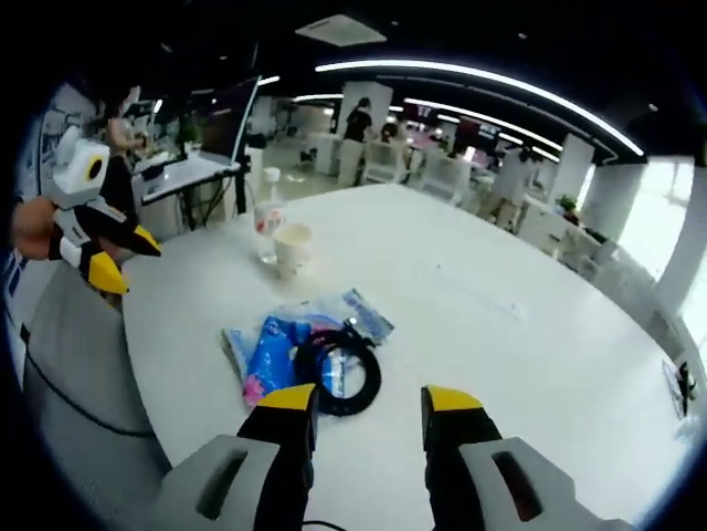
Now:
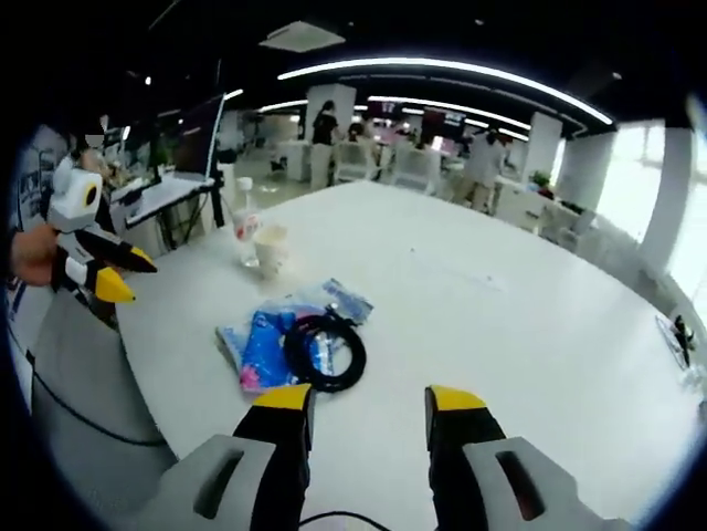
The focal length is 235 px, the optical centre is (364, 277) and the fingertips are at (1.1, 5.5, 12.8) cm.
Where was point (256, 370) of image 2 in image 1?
[262, 382]
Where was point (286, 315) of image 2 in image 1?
[301, 326]
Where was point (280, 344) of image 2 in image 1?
[290, 357]
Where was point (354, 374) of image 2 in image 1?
[366, 398]
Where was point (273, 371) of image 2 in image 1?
[280, 384]
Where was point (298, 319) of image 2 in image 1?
[314, 332]
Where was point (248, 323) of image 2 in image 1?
[258, 327]
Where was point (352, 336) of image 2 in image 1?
[369, 357]
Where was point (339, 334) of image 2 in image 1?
[355, 352]
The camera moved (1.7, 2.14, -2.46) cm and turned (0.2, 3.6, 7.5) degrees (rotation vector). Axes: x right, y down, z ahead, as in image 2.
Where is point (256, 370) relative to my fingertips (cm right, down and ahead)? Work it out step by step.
Match in image 1: (262, 382)
Lens distortion: too large to triangulate
Depth ≈ 24.1 cm
Right of the camera ≈ -12.7 cm
Down from the camera ≈ 11.0 cm
From the fingertips = (right, down, depth) − fingertips = (-12.7, 11.0, 24.1) − (1.1, 5.5, 12.8) = (-13.8, 5.5, 11.3) cm
Would closing now pinch that exact spot? no
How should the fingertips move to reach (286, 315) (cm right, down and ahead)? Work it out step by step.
Match in image 1: (301, 326)
Lens distortion: small
Without the rotation = (301, 326) rotated by (-0.2, -3.6, -7.5) degrees = (292, 337)
Shift in y = 337 − 315 = 22 px
Pixels from centre = 337 − 277 = 60 px
Depth = (focal length × move down − pixels from centre × move ahead) ÷ shift = (235 × 2.14 − 60 × (-2.46)) ÷ 22 = (502.9 − (-147.6)) ÷ 22 = 650.5 ÷ 22 = 29.6 cm
Right of the camera ≈ -10.3 cm
Down from the camera ≈ 5.1 cm
From the fingertips = (right, down, depth) − fingertips = (-10.3, 5.1, 29.6) − (1.1, 5.5, 12.8) = (-11.4, -0.4, 16.8) cm
Would closing now pinch that exact spot? no
